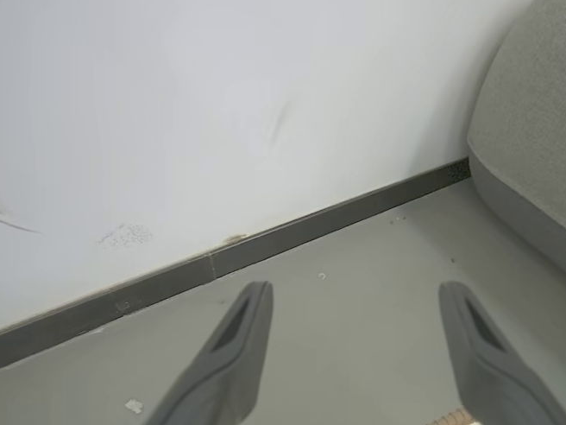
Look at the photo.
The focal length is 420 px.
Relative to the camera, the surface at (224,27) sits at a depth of 0.358 metres.
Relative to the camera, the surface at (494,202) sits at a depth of 0.533 metres.
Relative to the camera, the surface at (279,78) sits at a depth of 0.406 metres.
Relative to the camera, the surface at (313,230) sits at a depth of 0.559 metres.
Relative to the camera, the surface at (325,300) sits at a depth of 0.497 metres.
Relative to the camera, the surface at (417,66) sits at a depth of 0.468 metres.
